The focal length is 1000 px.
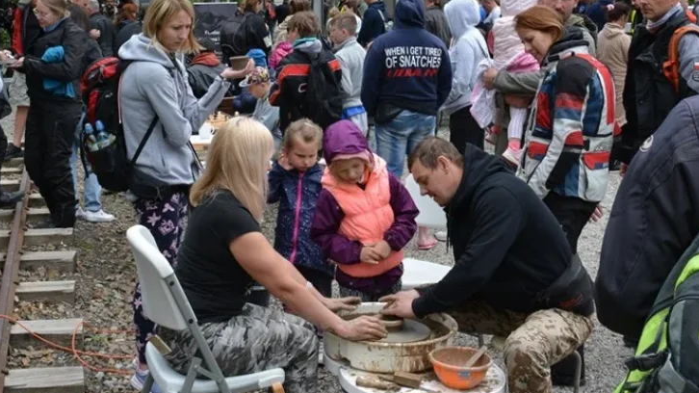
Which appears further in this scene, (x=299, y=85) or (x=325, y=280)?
(x=299, y=85)

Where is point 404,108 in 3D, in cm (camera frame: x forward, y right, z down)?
(778, 43, -69)

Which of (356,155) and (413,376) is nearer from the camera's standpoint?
(413,376)

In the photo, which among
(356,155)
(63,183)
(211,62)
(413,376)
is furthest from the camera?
(63,183)

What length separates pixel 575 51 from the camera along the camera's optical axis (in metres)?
5.14

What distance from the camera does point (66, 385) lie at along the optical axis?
5165 millimetres

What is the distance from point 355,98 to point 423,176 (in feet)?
12.2

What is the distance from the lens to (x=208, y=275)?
4.19m

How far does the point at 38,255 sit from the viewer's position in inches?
299

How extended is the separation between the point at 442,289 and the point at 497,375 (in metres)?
0.41

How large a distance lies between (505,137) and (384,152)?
1.01 metres

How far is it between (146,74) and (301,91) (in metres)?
2.46

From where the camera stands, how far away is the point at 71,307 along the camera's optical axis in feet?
22.2

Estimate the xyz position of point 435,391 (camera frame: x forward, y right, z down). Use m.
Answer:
(3.86, 0.33, 0.75)

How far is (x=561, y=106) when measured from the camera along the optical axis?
200 inches

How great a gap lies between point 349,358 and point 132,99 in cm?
202

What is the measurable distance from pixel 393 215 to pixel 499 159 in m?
0.86

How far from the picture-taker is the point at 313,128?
5.47 m

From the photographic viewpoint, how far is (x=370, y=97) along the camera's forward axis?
7.79 meters

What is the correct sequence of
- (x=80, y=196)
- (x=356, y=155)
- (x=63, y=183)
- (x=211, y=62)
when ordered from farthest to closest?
(x=80, y=196) > (x=63, y=183) > (x=211, y=62) > (x=356, y=155)

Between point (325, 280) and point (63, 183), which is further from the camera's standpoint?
point (63, 183)

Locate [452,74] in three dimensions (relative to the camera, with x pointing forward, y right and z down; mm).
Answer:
(7989, 822, -976)

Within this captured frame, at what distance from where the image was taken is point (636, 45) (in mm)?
5677
